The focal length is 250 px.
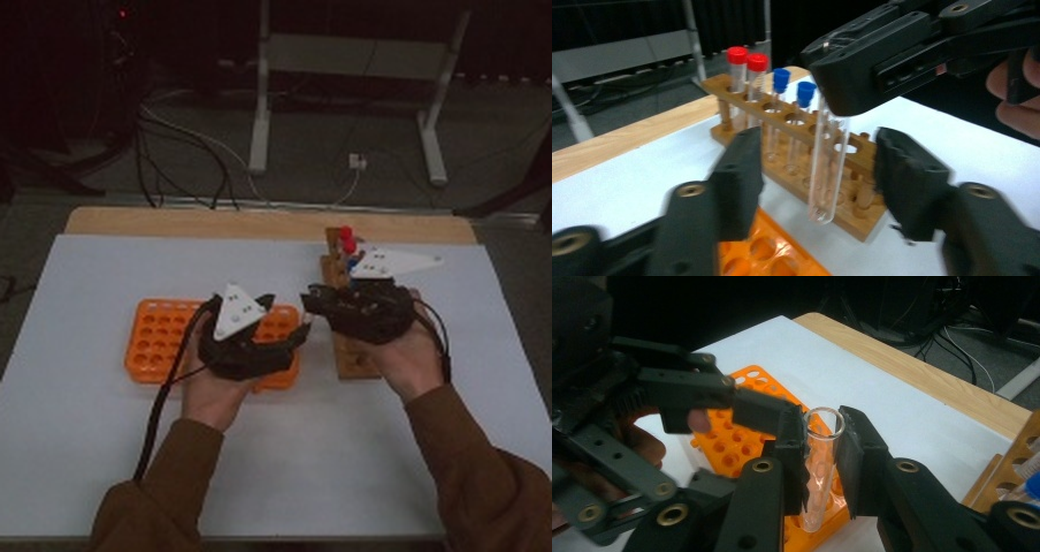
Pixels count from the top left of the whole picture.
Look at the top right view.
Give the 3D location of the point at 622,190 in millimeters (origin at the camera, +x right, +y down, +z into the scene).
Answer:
(-188, 57, 270)

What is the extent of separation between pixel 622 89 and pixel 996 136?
202.3 cm

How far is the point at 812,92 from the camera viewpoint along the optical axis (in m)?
0.216

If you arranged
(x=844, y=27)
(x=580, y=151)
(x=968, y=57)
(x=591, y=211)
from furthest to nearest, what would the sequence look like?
(x=580, y=151), (x=591, y=211), (x=844, y=27), (x=968, y=57)

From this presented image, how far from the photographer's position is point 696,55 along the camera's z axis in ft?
5.316

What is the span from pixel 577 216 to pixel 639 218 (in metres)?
0.060

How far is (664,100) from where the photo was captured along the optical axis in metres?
1.608

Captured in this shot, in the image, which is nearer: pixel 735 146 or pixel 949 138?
pixel 735 146

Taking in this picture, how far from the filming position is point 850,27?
0.333 feet

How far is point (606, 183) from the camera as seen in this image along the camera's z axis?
0.276 metres

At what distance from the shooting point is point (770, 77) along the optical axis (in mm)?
560

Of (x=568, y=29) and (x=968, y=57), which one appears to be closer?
(x=968, y=57)

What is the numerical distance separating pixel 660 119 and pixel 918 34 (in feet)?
1.388

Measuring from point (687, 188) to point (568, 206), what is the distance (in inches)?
10.72

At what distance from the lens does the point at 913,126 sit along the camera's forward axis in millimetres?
387

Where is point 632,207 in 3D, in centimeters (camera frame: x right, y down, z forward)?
(-16.7, 7.1, 25.3)

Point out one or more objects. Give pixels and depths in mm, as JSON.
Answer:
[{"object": "wooden rack", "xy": [794, 167], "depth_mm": 288}]

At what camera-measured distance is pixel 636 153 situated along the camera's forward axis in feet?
1.041
